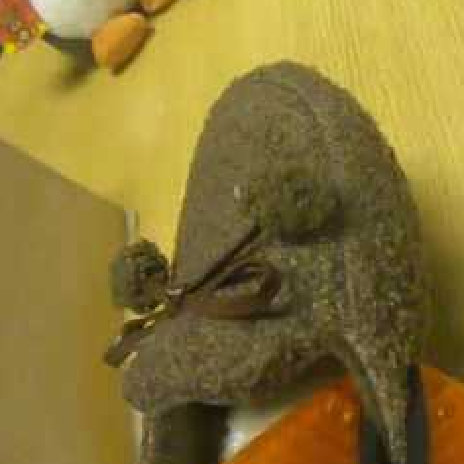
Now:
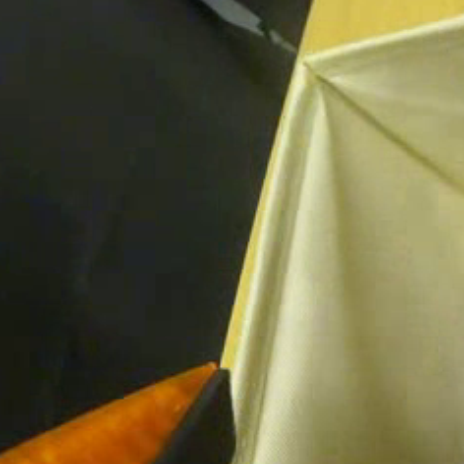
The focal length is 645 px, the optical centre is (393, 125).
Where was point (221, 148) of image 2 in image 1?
out of view
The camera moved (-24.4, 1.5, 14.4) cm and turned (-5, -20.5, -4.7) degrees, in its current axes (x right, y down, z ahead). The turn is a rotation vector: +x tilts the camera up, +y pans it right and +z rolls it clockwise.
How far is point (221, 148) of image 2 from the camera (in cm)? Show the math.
Same point in image 1: out of view, so can't triangulate
Estimated depth ≈ 84.3 cm
